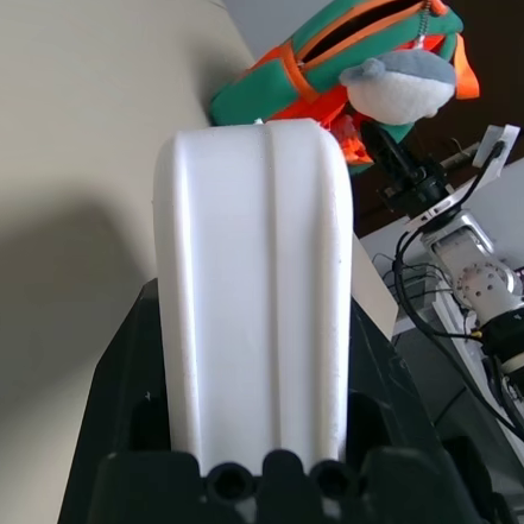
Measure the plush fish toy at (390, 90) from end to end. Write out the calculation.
True span ≈ 9.5 cm
Opposite edges: (351, 103), (454, 70)
Apparent span = √((454 - 351)² + (103 - 70)²) = 108 px
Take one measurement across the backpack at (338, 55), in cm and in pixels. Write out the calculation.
True span ≈ 22.9 cm
Opposite edges: (238, 78), (461, 29)
Apparent span = √((461 - 238)² + (78 - 29)²) = 228 px
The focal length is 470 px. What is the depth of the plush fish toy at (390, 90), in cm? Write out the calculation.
Distance = focal length · true span / apparent span = 470 · 9.5 / 108 = 41.3 cm
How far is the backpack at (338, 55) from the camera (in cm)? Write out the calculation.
Distance = focal length · true span / apparent span = 470 · 22.9 / 228 = 47.2 cm
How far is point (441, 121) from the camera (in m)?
2.01
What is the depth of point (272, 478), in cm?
6.3
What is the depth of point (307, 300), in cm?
7.2
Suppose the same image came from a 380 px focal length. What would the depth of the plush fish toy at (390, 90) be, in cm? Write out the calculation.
Distance = focal length · true span / apparent span = 380 · 9.5 / 108 = 33.4 cm
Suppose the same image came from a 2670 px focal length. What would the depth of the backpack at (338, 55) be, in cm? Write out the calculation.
Distance = focal length · true span / apparent span = 2670 · 22.9 / 228 = 268.2 cm
